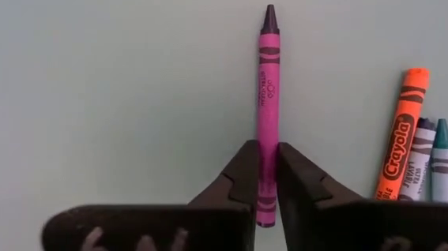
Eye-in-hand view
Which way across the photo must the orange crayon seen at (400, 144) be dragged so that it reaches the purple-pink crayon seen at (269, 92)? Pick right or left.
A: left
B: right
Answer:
A
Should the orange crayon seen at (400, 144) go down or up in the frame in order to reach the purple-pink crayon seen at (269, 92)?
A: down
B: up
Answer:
B
